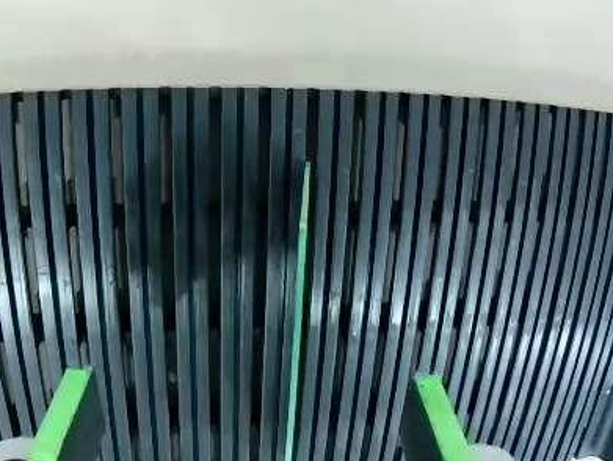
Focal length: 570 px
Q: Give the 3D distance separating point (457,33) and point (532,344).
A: 13.3 cm
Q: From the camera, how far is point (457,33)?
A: 20.2 cm
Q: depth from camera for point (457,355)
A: 22.0 cm
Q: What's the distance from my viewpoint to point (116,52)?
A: 17.6 cm
